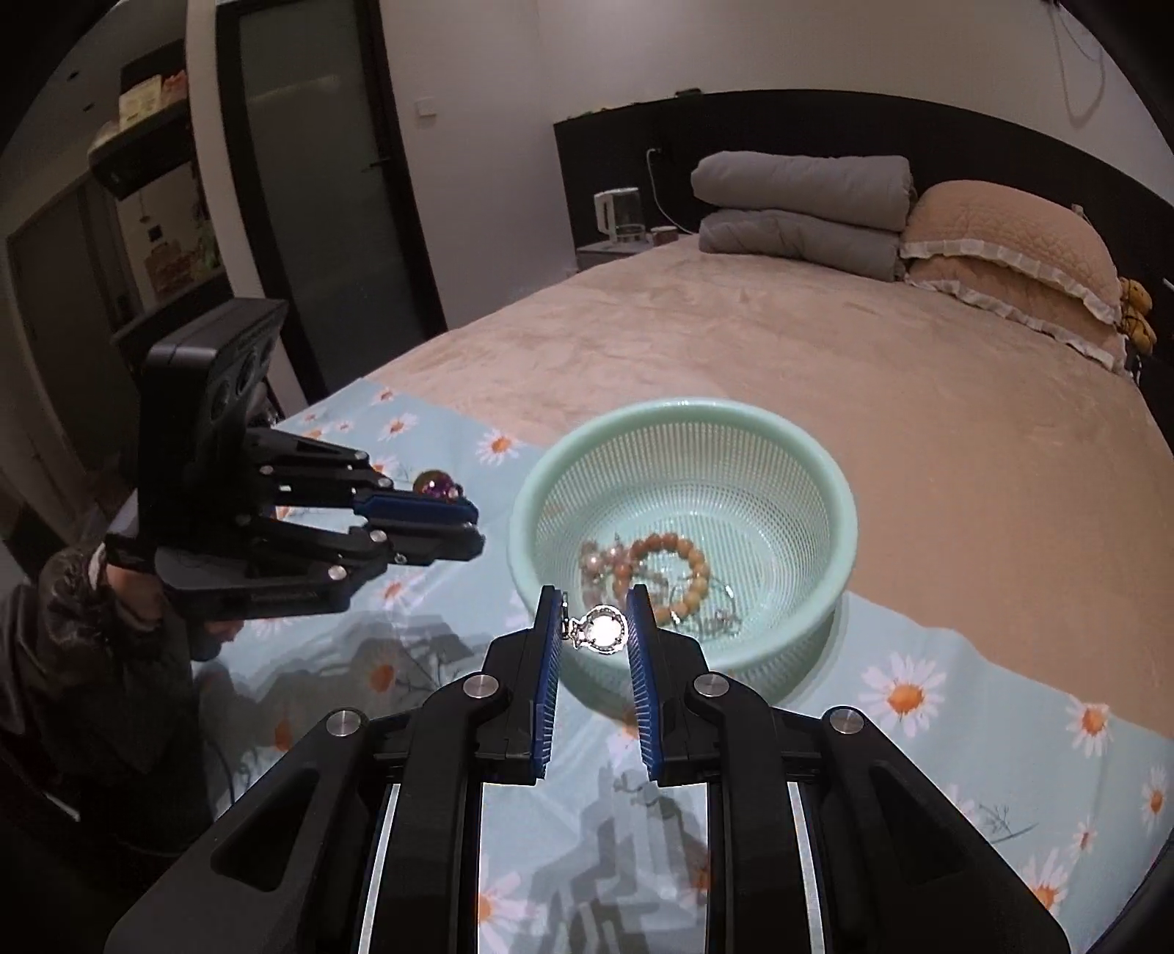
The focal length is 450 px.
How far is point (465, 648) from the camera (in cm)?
28.9
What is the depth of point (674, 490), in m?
0.356
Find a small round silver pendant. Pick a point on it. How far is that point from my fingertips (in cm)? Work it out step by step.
Where the fingertips would meet: pixel (588, 612), depth ≈ 12.9 cm
Small round silver pendant: pixel (604, 630), depth ≈ 12.0 cm
Forward = object depth - fingertip depth = 12.0 - 12.9 = -0.9 cm
Right of the fingertips ≈ 0.4 cm
Down from the fingertips ≈ 0.3 cm
Distance = √(forward² + right² + down²) = √((-0.9)² + 0.4² + 0.3²) = 1.0 cm
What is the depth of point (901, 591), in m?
0.258
